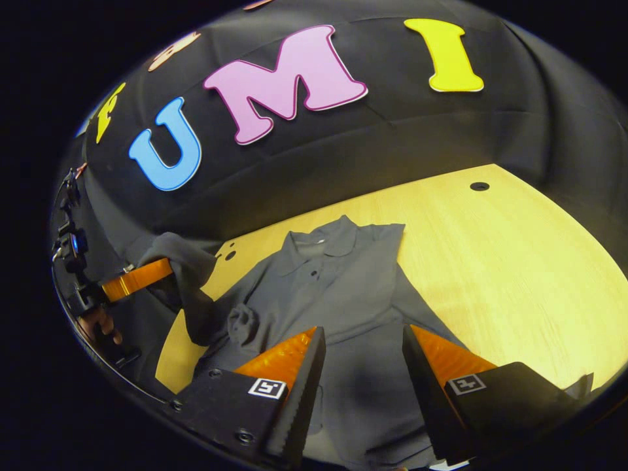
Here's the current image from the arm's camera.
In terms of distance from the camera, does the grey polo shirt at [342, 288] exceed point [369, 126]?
no

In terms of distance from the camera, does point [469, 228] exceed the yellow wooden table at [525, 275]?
yes

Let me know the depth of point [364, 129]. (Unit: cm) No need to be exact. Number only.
45

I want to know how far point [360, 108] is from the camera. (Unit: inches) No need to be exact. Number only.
16

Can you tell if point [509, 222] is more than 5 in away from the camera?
yes

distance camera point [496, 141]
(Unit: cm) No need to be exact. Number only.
38

